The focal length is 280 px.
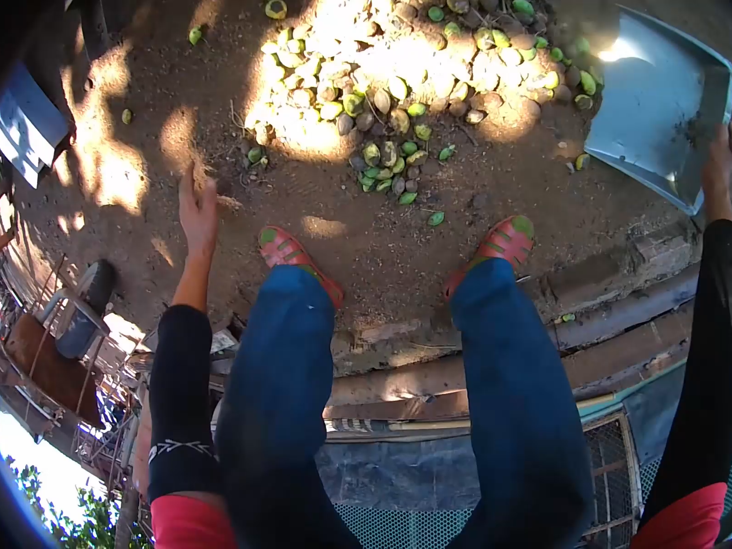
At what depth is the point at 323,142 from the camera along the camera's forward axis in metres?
0.390

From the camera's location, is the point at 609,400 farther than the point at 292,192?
Yes

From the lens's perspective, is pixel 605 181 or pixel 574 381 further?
pixel 574 381

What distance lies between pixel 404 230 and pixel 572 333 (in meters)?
0.468

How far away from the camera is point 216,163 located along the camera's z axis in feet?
1.475

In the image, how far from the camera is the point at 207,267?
1.307 feet

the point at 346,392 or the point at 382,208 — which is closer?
the point at 382,208

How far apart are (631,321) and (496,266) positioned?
18.21 inches

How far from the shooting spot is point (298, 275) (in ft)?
1.723

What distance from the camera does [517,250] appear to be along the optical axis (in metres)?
0.464

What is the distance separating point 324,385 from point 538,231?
49.7 cm

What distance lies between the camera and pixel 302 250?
574 mm

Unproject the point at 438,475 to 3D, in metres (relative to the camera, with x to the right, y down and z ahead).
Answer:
(0.286, 0.868, 0.953)

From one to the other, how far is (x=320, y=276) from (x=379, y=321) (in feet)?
0.657

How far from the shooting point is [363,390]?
0.720 metres

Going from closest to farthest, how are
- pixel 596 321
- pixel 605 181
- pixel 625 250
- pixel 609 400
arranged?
pixel 605 181 → pixel 625 250 → pixel 596 321 → pixel 609 400

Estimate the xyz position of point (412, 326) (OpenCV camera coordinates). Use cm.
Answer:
(10.7, 12.0, 64.2)

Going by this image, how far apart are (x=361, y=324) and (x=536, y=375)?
0.483 meters

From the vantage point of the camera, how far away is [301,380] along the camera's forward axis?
16.36 inches

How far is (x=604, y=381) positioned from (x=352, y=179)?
0.861 metres

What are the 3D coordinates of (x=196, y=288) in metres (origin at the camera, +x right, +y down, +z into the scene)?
(-0.261, 0.020, 0.375)

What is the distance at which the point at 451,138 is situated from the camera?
0.374m

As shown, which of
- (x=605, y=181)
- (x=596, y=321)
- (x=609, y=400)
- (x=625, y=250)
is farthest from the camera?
(x=609, y=400)
